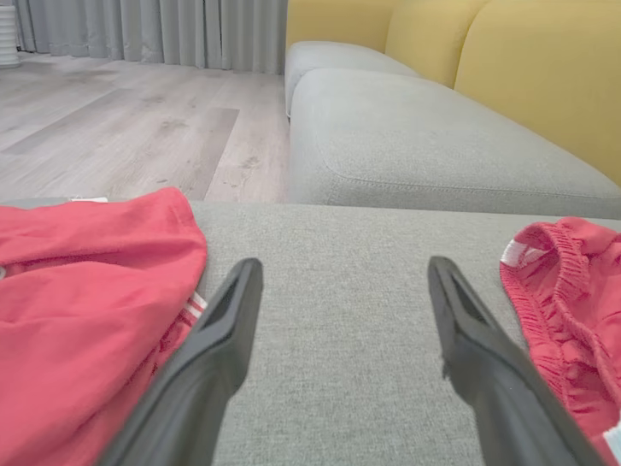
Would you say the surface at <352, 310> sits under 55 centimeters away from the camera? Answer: yes
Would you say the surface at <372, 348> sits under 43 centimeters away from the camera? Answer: yes
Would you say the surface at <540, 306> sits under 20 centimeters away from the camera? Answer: no
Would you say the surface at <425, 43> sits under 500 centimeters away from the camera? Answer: yes
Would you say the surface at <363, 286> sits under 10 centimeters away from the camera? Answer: no
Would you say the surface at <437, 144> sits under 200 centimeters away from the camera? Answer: yes
